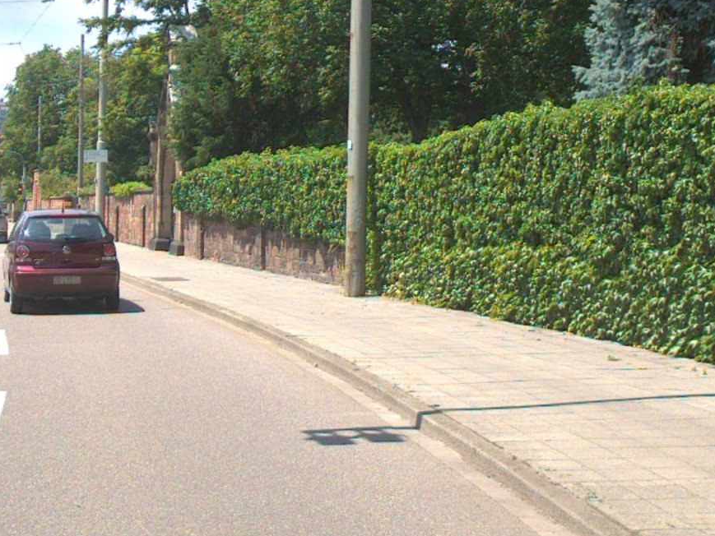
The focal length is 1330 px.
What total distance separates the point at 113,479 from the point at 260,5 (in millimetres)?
25688

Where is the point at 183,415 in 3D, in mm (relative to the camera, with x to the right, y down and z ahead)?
(-1286, 1043, 9797)

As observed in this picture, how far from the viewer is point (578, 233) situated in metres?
14.9

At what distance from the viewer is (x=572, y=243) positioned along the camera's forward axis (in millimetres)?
15003

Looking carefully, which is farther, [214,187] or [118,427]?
[214,187]

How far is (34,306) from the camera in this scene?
1879cm

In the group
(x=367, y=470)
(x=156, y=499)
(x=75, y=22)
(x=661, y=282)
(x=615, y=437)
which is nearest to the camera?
(x=156, y=499)

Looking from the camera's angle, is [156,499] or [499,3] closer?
[156,499]

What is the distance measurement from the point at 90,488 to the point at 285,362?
5896 mm

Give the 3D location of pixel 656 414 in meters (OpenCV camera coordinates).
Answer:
(2.04, 0.96, 9.35)

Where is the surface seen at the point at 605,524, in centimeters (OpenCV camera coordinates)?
(114, 113, 634)

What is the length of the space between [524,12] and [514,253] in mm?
17239

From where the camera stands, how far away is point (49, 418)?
961 centimetres

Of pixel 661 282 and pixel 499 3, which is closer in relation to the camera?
pixel 661 282

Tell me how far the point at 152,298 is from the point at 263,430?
13530 millimetres

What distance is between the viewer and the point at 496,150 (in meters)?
16.5

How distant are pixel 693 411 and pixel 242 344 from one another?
21.1ft

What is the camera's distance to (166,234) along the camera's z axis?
1665 inches

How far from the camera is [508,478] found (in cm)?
756

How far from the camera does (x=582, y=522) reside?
21.2ft

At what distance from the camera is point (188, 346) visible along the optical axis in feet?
48.3

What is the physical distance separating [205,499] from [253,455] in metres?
1.28

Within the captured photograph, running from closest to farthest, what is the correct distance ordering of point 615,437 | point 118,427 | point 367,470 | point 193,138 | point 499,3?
point 367,470 < point 615,437 < point 118,427 < point 499,3 < point 193,138
